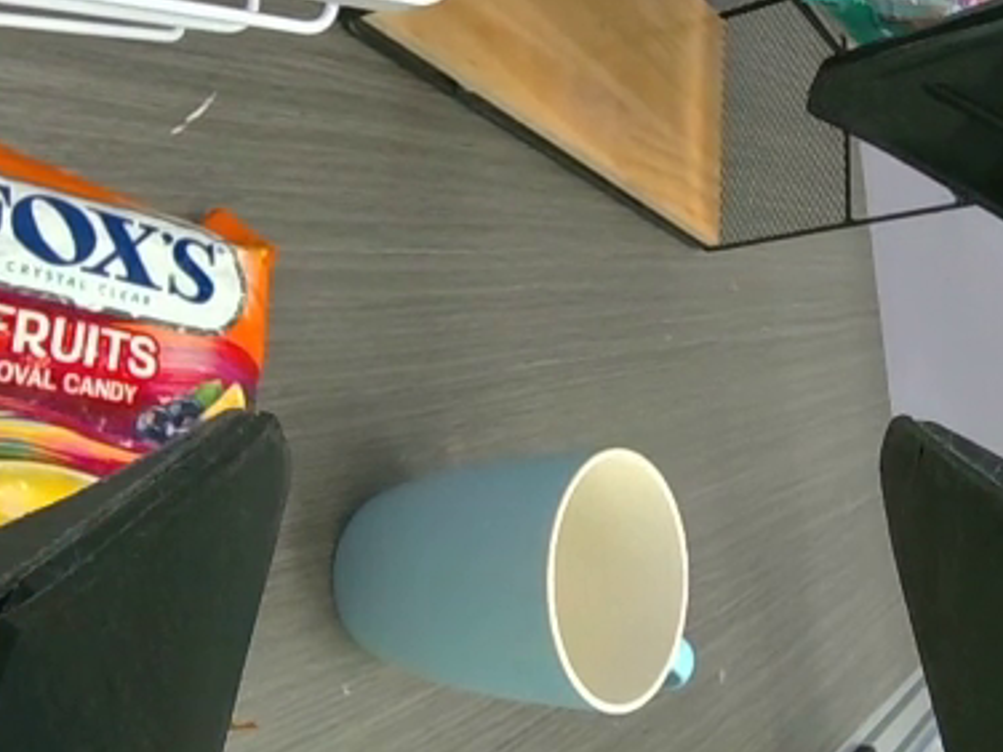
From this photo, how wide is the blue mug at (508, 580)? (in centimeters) 7.1 cm
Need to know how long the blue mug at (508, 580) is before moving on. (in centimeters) 12.0 cm
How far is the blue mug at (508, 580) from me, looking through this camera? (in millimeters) 308 mm
